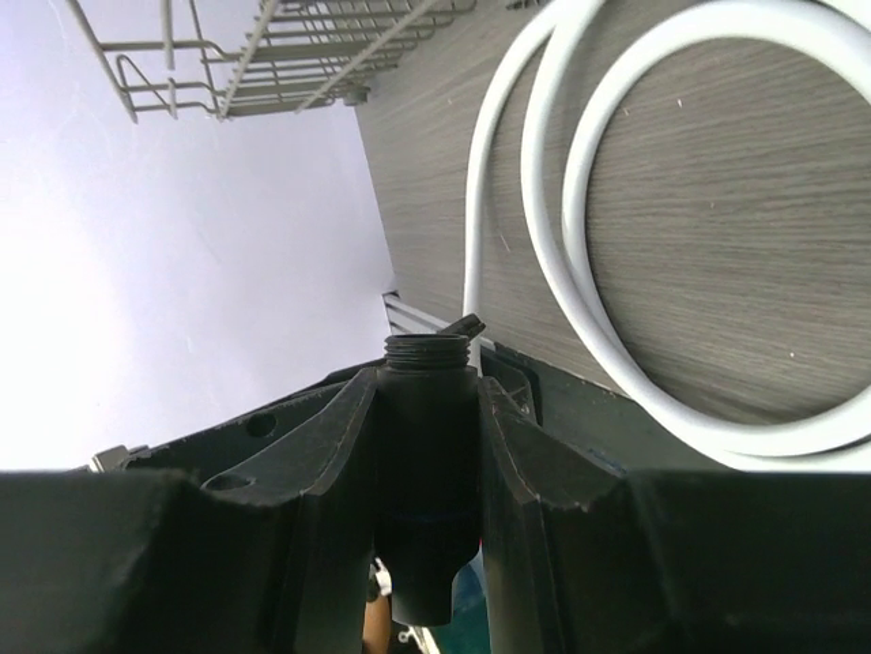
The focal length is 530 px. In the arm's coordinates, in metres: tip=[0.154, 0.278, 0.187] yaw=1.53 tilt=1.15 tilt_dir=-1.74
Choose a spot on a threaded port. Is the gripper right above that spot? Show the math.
Threaded port: at (413, 353)
Going straight down, the gripper lands at: (839, 251)
Error right in the image ≈ 0.003 m
Error up in the image ≈ 0.019 m (as if seen from straight overhead; perspective puts the point's pixel below the landing spot)
Image right, in the arm's axes = (cos(yaw), sin(yaw)) = (cos(1.53), sin(1.53)) = (0.041, 0.999)
Image up, in the arm's axes = (-sin(yaw), cos(yaw)) = (-0.999, 0.041)
Move = error right · image right + error up · image up = 0.003 · (0.041, 0.999) + 0.019 · (-0.999, 0.041) = (-0.019, 0.004) m
New position = tip + move = (0.154, 0.278) + (-0.019, 0.004) = (0.135, 0.282) m
Length of the move = √((-0.019)² + 0.004²) = 0.019 m
Lined up (within 0.02 m)? 0.019 < 0.02, so yes
